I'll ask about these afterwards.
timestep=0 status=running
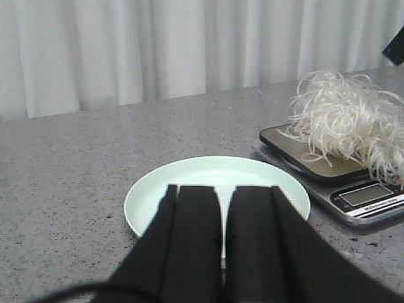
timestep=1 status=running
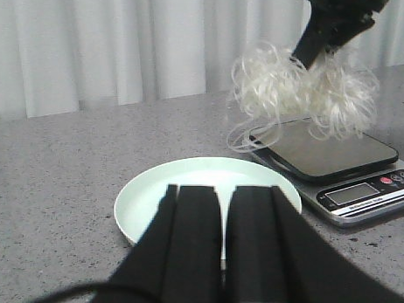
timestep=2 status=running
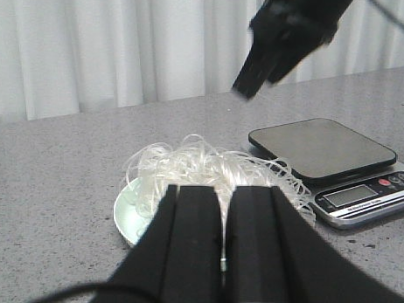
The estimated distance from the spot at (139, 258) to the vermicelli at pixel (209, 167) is 340 millimeters.
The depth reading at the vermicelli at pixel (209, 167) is 423 millimeters.
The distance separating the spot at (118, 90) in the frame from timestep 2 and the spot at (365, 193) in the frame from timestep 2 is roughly 481 millimeters.
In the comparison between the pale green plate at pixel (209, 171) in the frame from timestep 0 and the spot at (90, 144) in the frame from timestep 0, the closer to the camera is the pale green plate at pixel (209, 171) in the frame from timestep 0.
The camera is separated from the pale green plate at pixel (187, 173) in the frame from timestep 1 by 508 millimeters.
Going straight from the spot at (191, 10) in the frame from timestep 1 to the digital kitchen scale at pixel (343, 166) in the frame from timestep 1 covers 431 millimeters.
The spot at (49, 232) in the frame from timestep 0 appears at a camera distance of 431 millimeters.
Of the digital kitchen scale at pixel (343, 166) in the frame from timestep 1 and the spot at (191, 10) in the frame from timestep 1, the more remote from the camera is the spot at (191, 10) in the frame from timestep 1.
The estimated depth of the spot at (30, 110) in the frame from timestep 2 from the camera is 715 millimeters.
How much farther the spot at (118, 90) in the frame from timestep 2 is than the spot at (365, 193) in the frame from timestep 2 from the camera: 327 millimeters.
